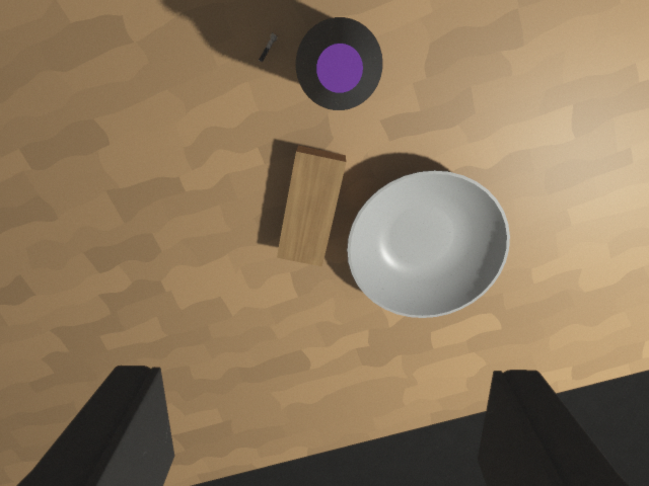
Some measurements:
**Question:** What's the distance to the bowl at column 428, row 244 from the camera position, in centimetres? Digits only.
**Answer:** 51.7

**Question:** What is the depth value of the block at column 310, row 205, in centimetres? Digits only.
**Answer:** 47.3

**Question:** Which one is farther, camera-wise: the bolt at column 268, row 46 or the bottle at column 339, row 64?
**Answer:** bolt

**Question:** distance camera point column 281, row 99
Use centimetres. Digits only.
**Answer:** 46.1

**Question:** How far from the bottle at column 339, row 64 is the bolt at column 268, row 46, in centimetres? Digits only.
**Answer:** 17.1

